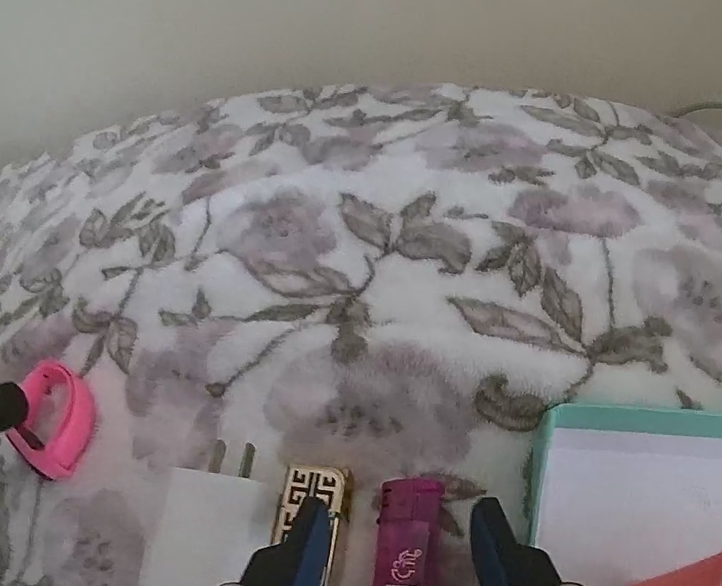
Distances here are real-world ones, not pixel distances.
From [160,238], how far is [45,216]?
0.188 m

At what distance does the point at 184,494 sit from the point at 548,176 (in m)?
0.237

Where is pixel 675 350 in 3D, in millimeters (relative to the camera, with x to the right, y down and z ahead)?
(132, 18, 158)

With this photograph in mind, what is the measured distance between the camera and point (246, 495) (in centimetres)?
12.4

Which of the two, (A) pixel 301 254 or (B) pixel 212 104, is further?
(B) pixel 212 104

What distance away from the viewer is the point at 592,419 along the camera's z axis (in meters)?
0.122

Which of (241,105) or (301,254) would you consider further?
(241,105)

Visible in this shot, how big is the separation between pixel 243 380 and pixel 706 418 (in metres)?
0.173

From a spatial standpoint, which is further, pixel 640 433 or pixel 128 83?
pixel 128 83

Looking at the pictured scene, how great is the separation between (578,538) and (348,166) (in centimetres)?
22.9

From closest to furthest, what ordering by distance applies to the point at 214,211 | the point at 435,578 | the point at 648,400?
the point at 435,578
the point at 648,400
the point at 214,211

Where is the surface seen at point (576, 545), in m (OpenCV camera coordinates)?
(0.069, 0.078, 0.116)

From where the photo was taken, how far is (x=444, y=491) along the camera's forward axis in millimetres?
139

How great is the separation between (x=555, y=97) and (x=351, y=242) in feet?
0.715

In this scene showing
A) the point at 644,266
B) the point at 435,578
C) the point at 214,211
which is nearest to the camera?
the point at 435,578

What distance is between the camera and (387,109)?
316 millimetres

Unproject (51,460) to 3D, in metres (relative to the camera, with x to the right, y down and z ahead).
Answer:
(-0.140, 0.065, 0.158)

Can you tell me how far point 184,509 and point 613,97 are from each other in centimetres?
41.0

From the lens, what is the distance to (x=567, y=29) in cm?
29.8

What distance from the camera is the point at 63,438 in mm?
163

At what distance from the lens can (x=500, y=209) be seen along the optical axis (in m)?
0.224

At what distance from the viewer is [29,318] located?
0.247m

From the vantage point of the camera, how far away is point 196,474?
13.0 centimetres
